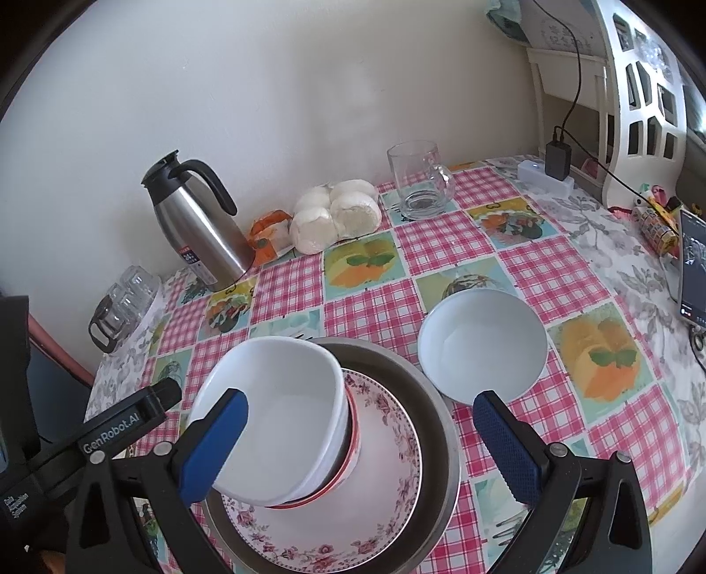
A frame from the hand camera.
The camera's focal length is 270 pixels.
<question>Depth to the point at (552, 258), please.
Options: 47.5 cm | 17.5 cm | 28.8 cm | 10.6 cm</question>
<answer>28.8 cm</answer>
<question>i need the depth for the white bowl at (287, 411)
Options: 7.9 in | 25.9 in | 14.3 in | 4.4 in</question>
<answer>7.9 in</answer>
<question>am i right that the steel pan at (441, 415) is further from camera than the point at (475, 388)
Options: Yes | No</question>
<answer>No</answer>
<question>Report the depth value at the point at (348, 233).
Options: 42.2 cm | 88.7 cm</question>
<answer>42.2 cm</answer>
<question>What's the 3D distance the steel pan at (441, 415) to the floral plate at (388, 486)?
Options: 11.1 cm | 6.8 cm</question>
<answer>6.8 cm</answer>
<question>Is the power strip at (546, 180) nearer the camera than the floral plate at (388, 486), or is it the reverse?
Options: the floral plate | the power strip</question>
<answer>the floral plate</answer>
